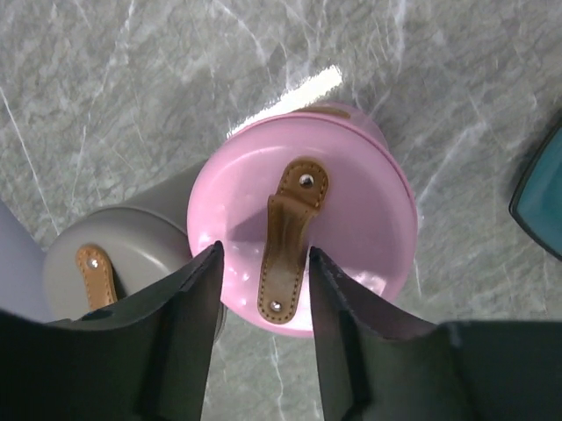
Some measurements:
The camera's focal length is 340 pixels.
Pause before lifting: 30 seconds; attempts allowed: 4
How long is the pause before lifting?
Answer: 30 seconds
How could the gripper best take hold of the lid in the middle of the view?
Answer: Pinch the raised strap from both sides.
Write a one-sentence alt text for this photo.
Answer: A black gripper reaches towards the strap on a pink lidded container, with a grey container beside it on a marbled surface.
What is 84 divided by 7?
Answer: 12
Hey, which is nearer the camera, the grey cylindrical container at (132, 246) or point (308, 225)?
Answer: Point (308, 225) is nearer.
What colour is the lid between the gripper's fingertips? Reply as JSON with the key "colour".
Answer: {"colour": "pink"}
